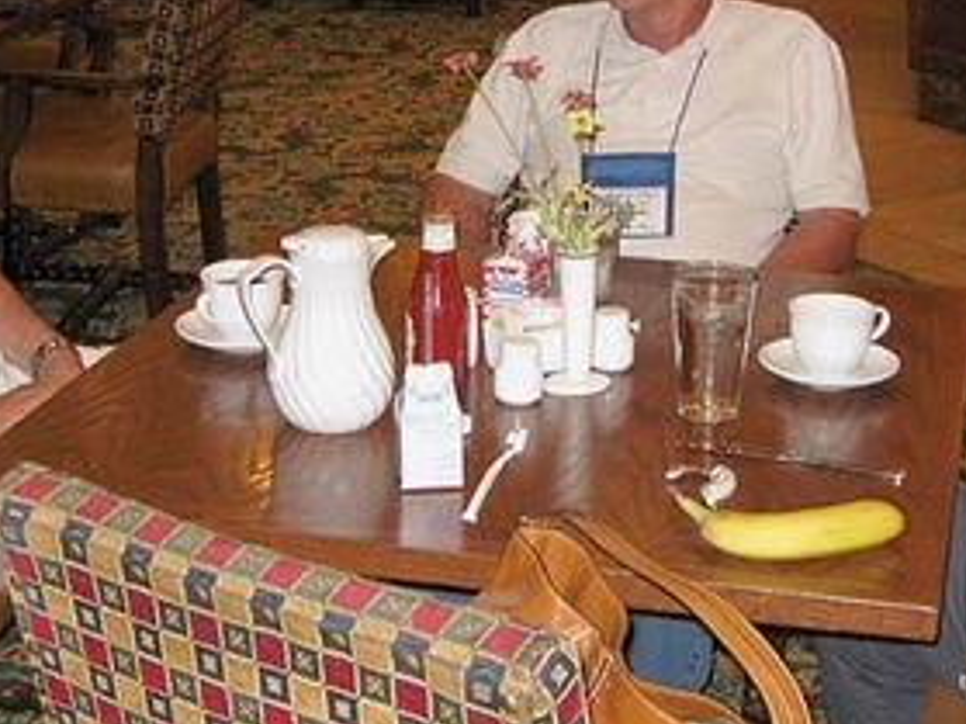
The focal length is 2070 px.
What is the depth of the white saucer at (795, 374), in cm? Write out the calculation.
Opposite edges: (757, 359), (901, 367)
Real size: about 17.1 cm
Size in pixels = sqrt((901 - 757)^2 + (367 - 359)^2) = 144 px
Depth = focal length * real size / size in pixels = 2070 * 17.1 / 144 = 245.8 cm
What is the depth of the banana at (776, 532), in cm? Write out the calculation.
Opposite edges: (687, 515), (906, 518)
Real size: about 21.3 cm
Size in pixels = sqrt((906 - 687)^2 + (518 - 515)^2) = 219 px
Depth = focal length * real size / size in pixels = 2070 * 21.3 / 219 = 201.3 cm
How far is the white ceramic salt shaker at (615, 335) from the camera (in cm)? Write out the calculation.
Opposite edges: (616, 304), (611, 374)
Real size: about 8.4 cm
Size in pixels = sqrt((616 - 611)^2 + (374 - 304)^2) = 70 px
Depth = focal length * real size / size in pixels = 2070 * 8.4 / 70 = 248.4 cm
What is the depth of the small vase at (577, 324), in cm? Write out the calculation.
Opposite edges: (577, 253), (577, 397)
Real size: about 16.7 cm
Size in pixels = 397 - 253 = 144 px
Depth = focal length * real size / size in pixels = 2070 * 16.7 / 144 = 240.1 cm
